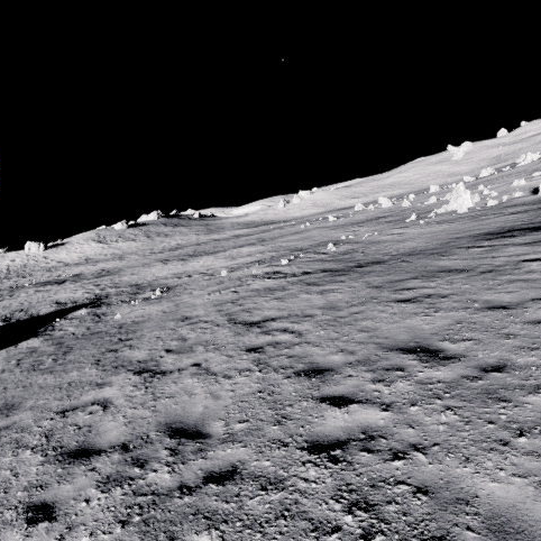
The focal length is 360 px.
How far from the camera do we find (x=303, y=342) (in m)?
7.95

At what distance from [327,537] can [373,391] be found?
250cm

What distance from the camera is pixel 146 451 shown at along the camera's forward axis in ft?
16.9

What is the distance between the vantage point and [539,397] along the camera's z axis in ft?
14.2

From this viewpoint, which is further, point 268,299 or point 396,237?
point 396,237

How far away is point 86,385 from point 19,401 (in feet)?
5.83

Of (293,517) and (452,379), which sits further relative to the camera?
(452,379)

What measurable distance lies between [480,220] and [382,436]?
1922cm

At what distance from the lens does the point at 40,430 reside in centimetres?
674

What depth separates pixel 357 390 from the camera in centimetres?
548

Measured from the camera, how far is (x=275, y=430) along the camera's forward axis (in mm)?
4920

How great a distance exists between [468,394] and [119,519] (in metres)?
4.54

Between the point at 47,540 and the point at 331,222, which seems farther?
the point at 331,222

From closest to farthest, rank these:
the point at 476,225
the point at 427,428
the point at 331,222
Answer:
the point at 427,428 → the point at 476,225 → the point at 331,222

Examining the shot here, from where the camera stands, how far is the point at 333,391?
5.61m

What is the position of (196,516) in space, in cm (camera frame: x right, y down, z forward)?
(-78, 261, 372)

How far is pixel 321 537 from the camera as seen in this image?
10.3 feet

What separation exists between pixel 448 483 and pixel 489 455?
0.60 m

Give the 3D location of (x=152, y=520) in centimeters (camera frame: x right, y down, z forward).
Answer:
(-129, 272, 382)

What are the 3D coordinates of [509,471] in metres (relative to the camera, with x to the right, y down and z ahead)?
(2.28, 1.93, 3.38)

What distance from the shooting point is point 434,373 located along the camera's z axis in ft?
17.9

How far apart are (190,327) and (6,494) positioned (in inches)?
277

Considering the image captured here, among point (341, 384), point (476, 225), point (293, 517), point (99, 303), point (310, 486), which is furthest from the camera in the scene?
point (99, 303)
